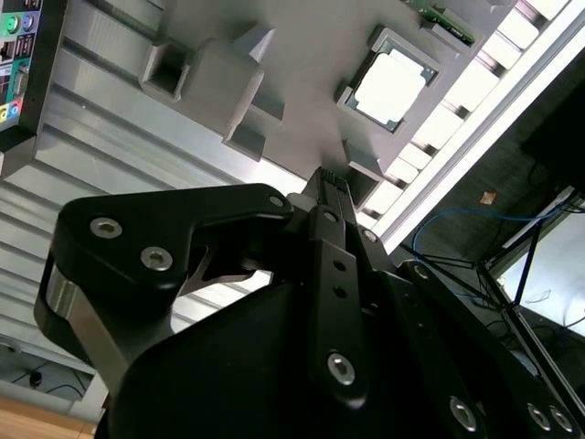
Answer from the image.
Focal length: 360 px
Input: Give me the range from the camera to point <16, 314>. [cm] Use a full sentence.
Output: The z-distance from the camera to point <16, 314> is 44.3 cm.
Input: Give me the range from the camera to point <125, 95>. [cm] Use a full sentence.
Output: The z-distance from the camera to point <125, 95> is 29.9 cm.
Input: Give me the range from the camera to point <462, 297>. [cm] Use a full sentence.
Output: The z-distance from the camera to point <462, 297> is 151.0 cm.
